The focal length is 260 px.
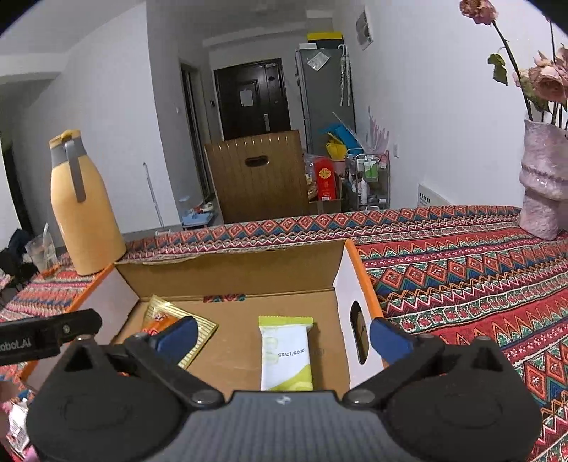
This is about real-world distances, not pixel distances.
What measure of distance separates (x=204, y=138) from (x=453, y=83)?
3555 millimetres

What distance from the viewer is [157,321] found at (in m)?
0.276

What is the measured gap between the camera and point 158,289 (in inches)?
13.61

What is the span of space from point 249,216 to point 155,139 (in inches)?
76.99

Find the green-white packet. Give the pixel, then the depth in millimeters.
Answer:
[286, 355], 222 millimeters

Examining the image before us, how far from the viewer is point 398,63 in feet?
3.786

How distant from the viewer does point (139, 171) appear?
2.422 metres

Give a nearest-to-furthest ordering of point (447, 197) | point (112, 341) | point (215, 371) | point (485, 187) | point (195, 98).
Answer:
point (215, 371) → point (112, 341) → point (485, 187) → point (447, 197) → point (195, 98)

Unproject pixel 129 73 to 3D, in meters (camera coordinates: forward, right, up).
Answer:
(1.876, -1.601, 1.891)

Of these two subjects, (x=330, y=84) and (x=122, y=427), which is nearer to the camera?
(x=122, y=427)

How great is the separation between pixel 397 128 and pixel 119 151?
8.796 ft

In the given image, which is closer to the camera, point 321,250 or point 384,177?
point 321,250

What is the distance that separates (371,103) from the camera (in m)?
1.880

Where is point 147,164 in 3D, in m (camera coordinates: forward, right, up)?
(2.387, -1.447, 0.970)

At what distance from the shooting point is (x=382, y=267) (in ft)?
1.183

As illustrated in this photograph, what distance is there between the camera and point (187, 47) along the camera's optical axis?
8.815ft

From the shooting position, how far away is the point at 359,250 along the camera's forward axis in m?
0.412

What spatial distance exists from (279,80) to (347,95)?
6.732ft
